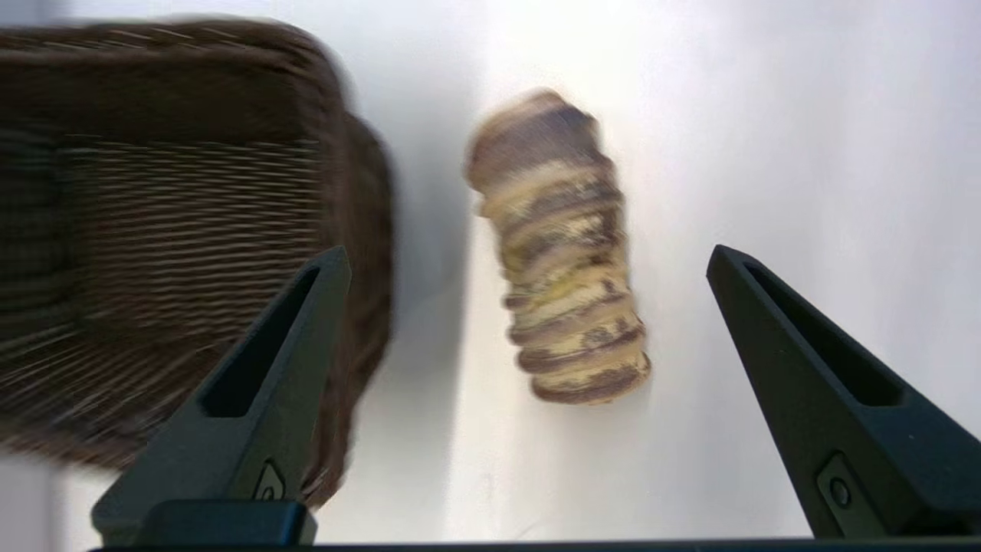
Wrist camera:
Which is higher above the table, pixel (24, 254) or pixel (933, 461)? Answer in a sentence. The one that's higher is pixel (933, 461).
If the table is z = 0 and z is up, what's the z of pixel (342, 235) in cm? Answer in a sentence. Pixel (342, 235) is 10.6 cm above the table.
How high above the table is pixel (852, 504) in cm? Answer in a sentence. Relative to the table, the height of pixel (852, 504) is 18.8 cm.
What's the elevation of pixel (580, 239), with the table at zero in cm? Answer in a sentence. Relative to the table, the height of pixel (580, 239) is 4.1 cm.
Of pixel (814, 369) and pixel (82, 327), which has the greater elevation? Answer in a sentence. Of pixel (814, 369) and pixel (82, 327), pixel (814, 369) is higher.
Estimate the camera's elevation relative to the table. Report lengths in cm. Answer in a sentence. The lens's height over the table is 27.0 cm.
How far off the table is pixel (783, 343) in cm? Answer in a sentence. Measured up from the table, pixel (783, 343) is at 16.9 cm.
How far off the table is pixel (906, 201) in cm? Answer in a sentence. Pixel (906, 201) is 0.0 cm above the table.
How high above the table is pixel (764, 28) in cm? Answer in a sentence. Measured up from the table, pixel (764, 28) is at 0.0 cm.
